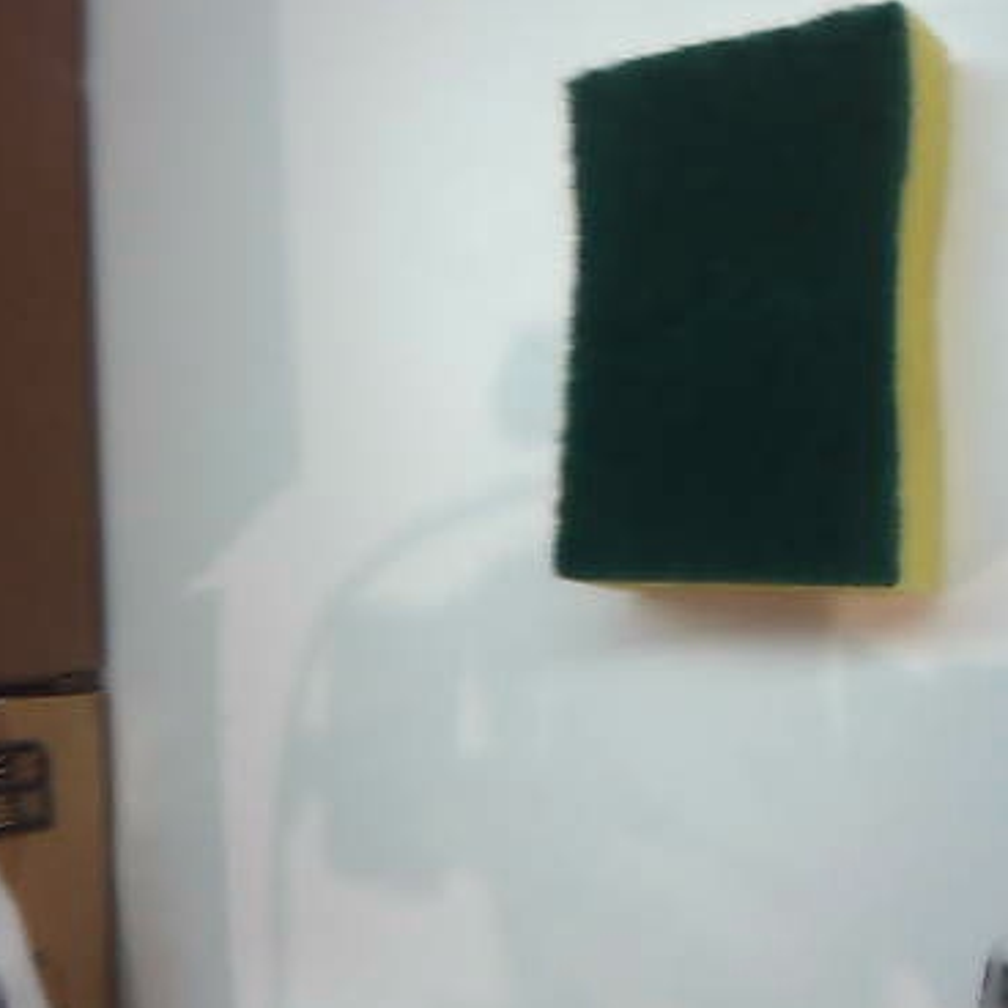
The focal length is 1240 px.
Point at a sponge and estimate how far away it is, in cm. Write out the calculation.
Position in the image: (757, 173)
Opposite edges: (748, 583), (755, 32)
Apparent span = sqrt((755 - 748)**2 + (583 - 32)**2) = 551 px
Real span ~ 10.5 cm
Depth = focal length * real span / apparent span = 1240 * 10.5 / 551 = 23.6 cm
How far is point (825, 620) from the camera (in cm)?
25.1
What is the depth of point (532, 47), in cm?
30.2
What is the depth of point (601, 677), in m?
0.28
